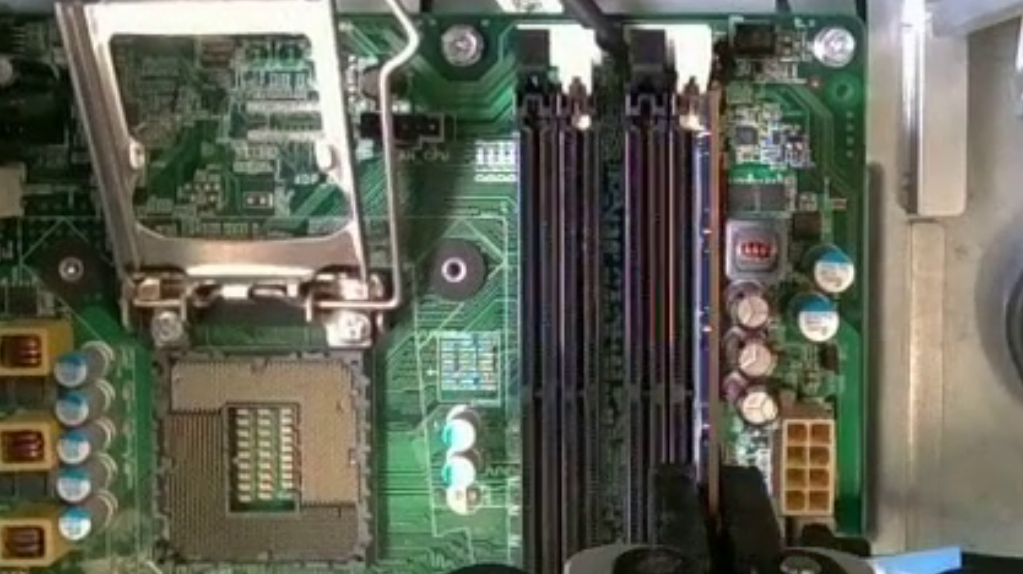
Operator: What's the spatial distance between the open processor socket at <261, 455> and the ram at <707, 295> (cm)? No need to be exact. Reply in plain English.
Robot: It comes to 9 cm.
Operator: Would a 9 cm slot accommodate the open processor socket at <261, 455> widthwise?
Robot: yes
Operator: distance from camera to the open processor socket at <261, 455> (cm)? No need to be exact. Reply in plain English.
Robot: Maybe 19 cm.
